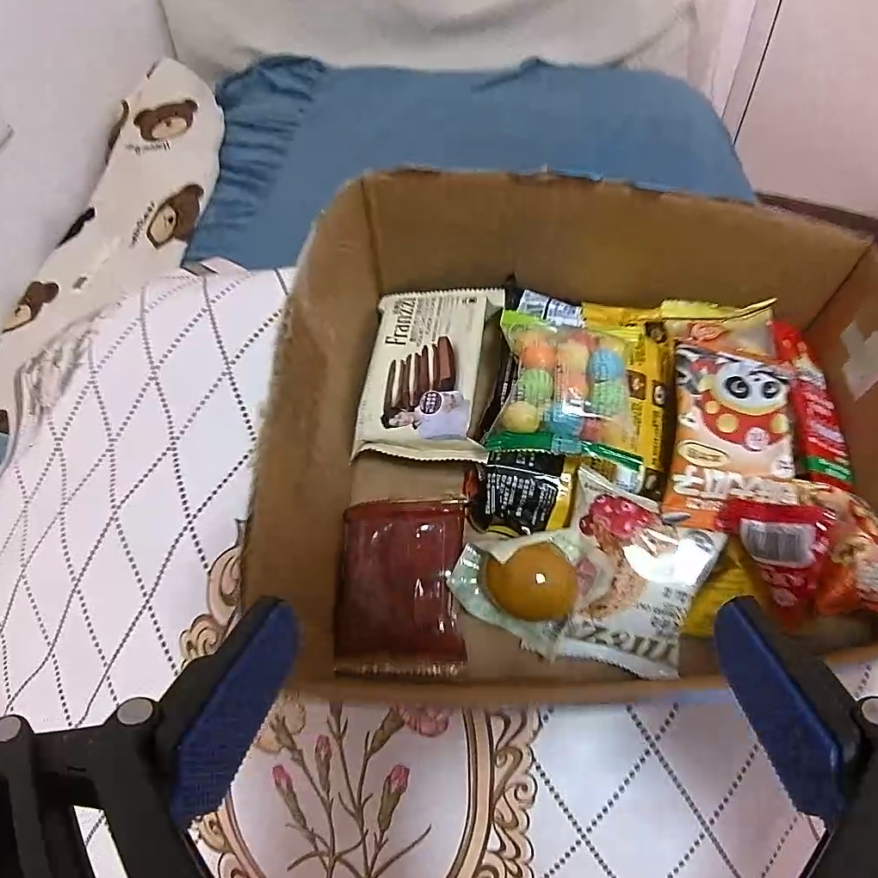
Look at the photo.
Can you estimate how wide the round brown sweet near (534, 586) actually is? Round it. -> 4 cm
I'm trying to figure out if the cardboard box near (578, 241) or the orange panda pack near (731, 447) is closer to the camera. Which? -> the orange panda pack
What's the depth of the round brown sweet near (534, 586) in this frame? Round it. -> 23 cm
